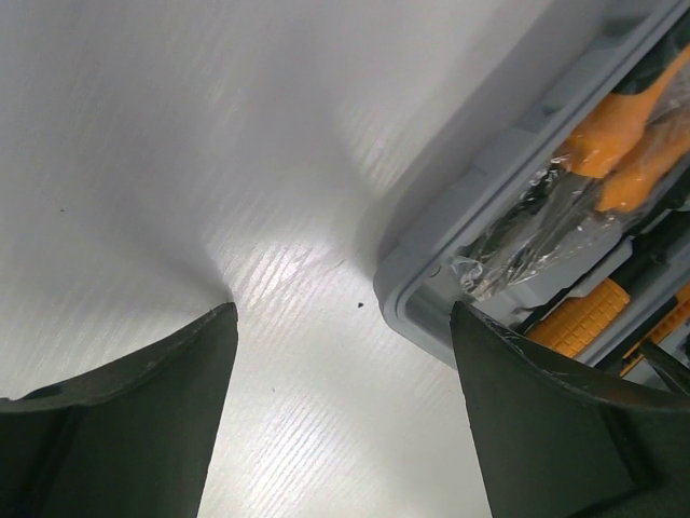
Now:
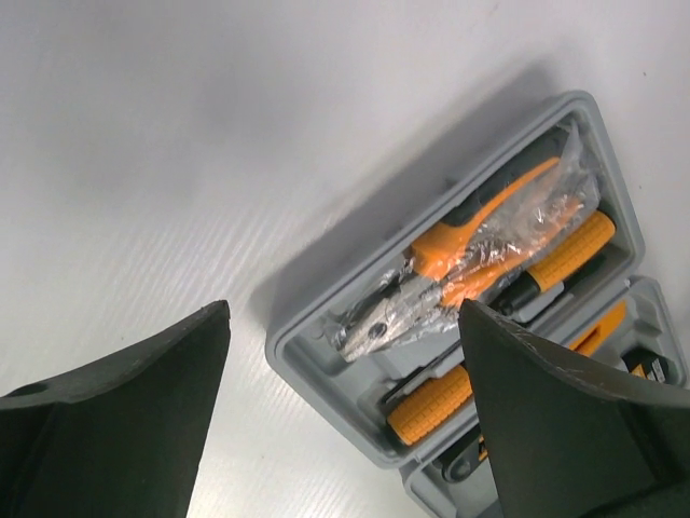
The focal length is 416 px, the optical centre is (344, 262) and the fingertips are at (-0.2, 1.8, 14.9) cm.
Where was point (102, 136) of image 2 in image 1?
out of view
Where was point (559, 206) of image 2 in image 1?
out of view
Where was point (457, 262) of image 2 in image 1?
[631, 145]
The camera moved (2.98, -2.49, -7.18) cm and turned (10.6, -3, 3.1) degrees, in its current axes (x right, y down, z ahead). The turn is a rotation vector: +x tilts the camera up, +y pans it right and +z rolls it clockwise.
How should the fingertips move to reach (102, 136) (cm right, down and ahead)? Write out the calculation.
Same point in image 1: out of view, so can't triangulate
Depth by eye ≈ 16.3 cm
Right of the camera = (x - centre x) × depth / focal length = (102 - 344) × 16.3 / 416 = -9.5 cm
Down from the camera = (y - centre y) × depth / focal length = (136 - 262) × 16.3 / 416 = -4.9 cm
Offset = (right, down, depth) - fingertips = (-9.5, -4.9, 16.3) - (-0.2, 1.8, 14.9) = (-9.3, -6.7, 1.4) cm
Would the fingertips close on that exact spot? no
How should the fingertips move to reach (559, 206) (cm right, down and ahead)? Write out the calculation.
Same point in image 1: out of view, so can't triangulate
Depth by eye ≈ 21.2 cm
Right of the camera ≈ 11.1 cm
Down from the camera ≈ -2.9 cm
Offset = (right, down, depth) - fingertips = (11.1, -2.9, 21.2) - (-0.2, 1.8, 14.9) = (11.3, -4.7, 6.3) cm
Would the fingertips close on that exact spot? no
